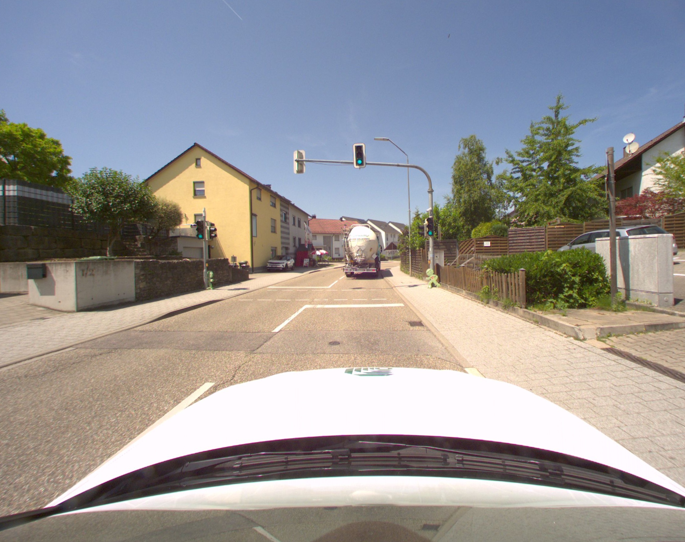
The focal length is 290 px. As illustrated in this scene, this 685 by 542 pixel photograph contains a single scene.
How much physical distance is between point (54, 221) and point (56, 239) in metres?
0.97

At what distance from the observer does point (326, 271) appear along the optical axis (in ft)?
104

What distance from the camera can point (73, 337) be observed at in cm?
609

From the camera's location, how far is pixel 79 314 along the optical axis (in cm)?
810

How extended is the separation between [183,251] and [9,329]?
48.5 feet

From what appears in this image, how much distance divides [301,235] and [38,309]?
35733 millimetres

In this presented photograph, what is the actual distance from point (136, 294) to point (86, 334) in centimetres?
423

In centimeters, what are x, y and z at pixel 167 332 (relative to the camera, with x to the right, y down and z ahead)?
(-367, 127, 658)

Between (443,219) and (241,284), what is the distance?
469 inches

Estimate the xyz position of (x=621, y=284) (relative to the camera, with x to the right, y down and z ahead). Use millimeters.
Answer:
(6060, 281, 5915)

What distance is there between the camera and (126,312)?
8.33 m

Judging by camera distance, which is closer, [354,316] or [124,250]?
[354,316]

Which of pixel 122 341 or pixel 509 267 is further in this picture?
pixel 509 267

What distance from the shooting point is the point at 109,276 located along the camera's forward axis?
9.12 meters

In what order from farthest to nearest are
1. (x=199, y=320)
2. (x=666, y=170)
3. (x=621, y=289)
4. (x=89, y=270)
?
(x=666, y=170)
(x=89, y=270)
(x=199, y=320)
(x=621, y=289)

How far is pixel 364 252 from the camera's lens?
20.1m

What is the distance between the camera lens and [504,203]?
21938 millimetres

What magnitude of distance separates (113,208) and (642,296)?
54.9 feet

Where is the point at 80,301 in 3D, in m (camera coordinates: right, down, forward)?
(-6.77, 0.77, 8.26)

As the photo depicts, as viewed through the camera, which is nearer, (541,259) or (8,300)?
(541,259)

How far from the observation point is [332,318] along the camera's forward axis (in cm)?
759

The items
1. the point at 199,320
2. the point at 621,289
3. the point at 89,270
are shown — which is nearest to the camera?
the point at 621,289

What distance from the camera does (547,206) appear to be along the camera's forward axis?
20.4m
